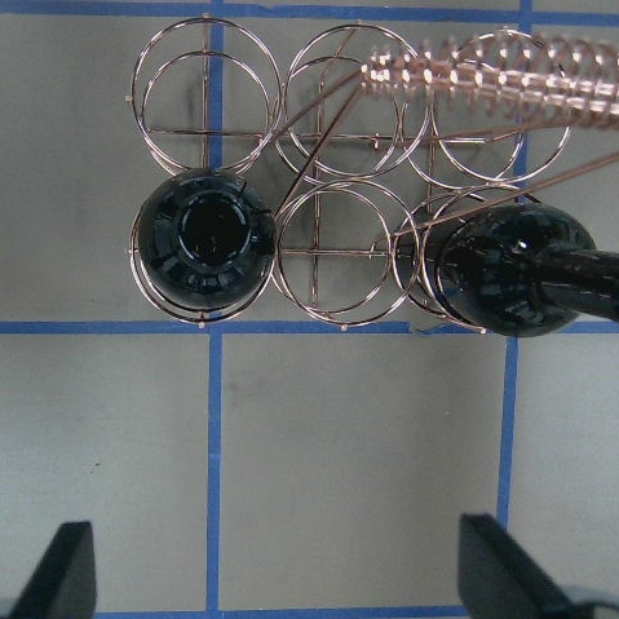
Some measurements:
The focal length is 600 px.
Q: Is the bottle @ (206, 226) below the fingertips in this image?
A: no
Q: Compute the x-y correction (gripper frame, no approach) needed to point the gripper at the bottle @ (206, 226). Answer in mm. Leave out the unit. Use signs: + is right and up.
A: -23, 83
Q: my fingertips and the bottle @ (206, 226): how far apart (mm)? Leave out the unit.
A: 162
